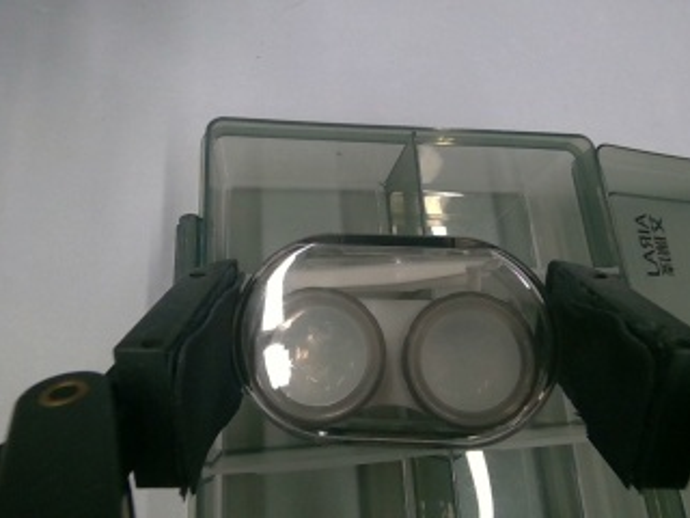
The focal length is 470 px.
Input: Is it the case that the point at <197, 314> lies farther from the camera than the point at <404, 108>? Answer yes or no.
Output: No.
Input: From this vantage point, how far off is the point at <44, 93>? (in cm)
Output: 17.7 centimeters.
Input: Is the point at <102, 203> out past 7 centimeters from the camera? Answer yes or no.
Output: Yes.
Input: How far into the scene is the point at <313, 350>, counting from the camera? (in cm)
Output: 7.7 centimeters.
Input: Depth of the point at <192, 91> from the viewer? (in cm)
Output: 18.8 centimeters.
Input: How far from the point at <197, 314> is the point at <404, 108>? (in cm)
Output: 15.6 centimeters.
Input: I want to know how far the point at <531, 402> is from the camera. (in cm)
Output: 7.5 centimeters.
